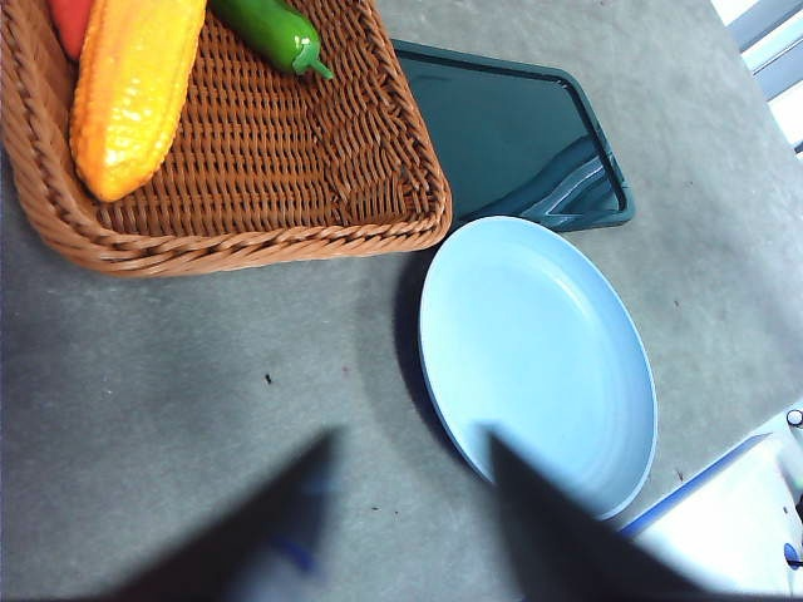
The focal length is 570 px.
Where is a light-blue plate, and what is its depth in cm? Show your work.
Pixel: (533, 356)
Edges: (464, 226), (609, 515)
Apparent size = sqrt((609 - 464)^2 + (515 - 226)^2) = 323 px
Real size ≈ 20.1 cm
Depth = focal length * real size / apparent size = 570 * 20.1 / 323 = 35.5 cm
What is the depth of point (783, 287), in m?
0.666
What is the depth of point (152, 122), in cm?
24.7
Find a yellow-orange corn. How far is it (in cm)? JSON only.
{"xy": [141, 43], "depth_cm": 25.0}
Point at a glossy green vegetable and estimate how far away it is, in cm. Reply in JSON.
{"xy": [271, 25], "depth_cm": 32.3}
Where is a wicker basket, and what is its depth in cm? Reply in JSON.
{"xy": [285, 168], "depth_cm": 32.7}
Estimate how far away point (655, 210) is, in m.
0.571
